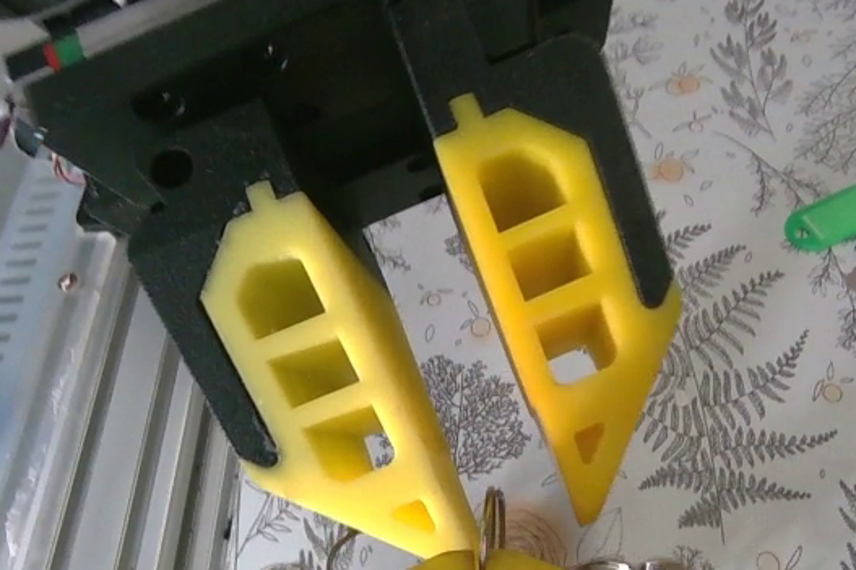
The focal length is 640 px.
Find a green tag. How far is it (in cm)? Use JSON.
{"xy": [847, 213], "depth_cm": 27.5}
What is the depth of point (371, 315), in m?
0.095
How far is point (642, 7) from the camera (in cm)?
35.6
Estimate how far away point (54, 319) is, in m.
0.308
